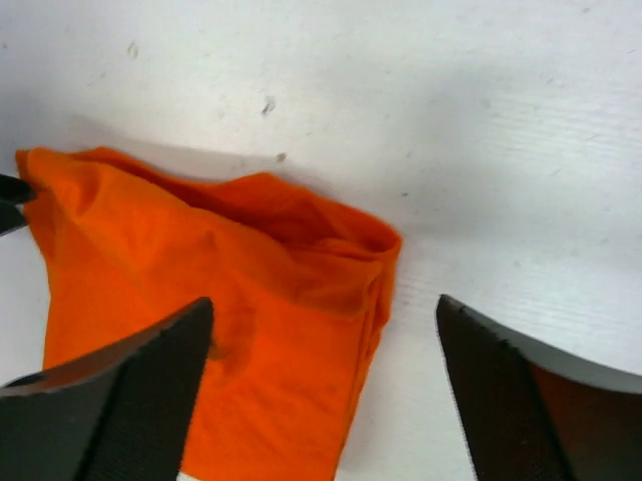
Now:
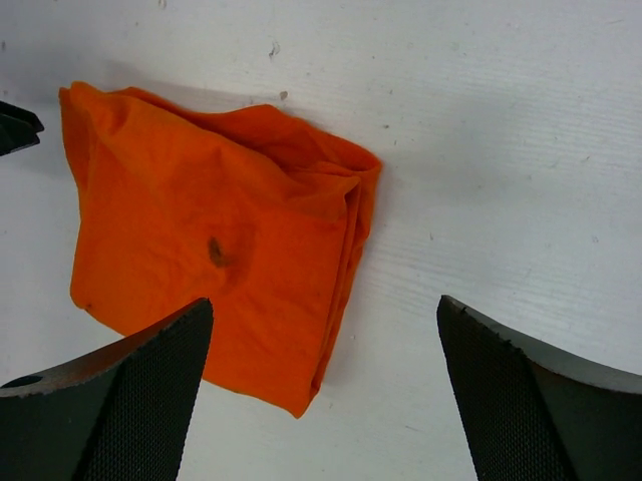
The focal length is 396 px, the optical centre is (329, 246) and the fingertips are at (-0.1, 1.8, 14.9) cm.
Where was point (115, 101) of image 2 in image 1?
[83, 172]
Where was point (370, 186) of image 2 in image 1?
[390, 267]
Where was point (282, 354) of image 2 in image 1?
[293, 454]
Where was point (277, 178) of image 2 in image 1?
[283, 268]
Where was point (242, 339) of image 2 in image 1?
[245, 436]
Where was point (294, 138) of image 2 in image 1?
[298, 211]
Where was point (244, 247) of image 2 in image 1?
[243, 337]
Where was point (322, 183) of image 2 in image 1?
[336, 271]
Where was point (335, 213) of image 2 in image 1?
[354, 308]
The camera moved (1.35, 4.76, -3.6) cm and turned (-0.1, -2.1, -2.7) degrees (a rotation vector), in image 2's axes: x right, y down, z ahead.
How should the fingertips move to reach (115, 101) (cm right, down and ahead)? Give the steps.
Same point in image 1: (83, 172)
Lens distortion: small
Without the rotation = (83, 172) rotated by (0.1, 2.1, 2.7) degrees = (106, 162)
Shift in y = 162 - 101 = 61 px
Pixels from centre = 162 - 246 = -84 px
Depth = (focal length * move down - pixels from centre * move ahead) / shift = (396 * 4.76 - (-84) * (-3.6)) / 61 = (1884.96 - 302.4) / 61 = 1582.56 / 61 = 25.9 cm
Right of the camera: about -14.1 cm
Down from the camera: about -9.6 cm
Offset = (right, down, depth) - fingertips = (-14.1, -9.6, 25.9) - (-0.1, 1.8, 14.9) = (-14.0, -11.4, 11.0) cm
Is that point where the fingertips would close? no
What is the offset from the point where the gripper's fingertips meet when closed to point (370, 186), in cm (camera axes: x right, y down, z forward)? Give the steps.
Same point in image 1: (390, 267)
Lens distortion: small
Without the rotation = (390, 267) rotated by (0.1, 2.1, 2.7) degrees = (404, 270)
Shift in y = 270 - 186 = 84 px
Pixels from centre = 270 - 246 = 24 px
Depth = (focal length * move down - pixels from centre * move ahead) / shift = (396 * 4.76 - 24 * (-3.6)) / 84 = (1884.96 - (-86.4)) / 84 = 1971.36 / 84 = 23.5 cm
Right of the camera = (x - centre x) * depth / focal length = (370 - 329) * 23.5 / 396 = 2.4 cm
Down from the camera = (y - centre y) * depth / focal length = (186 - 246) * 23.5 / 396 = -3.6 cm
Offset = (right, down, depth) - fingertips = (2.4, -3.6, 23.5) - (-0.1, 1.8, 14.9) = (2.5, -5.4, 8.6) cm
Is that point where the fingertips would close? no
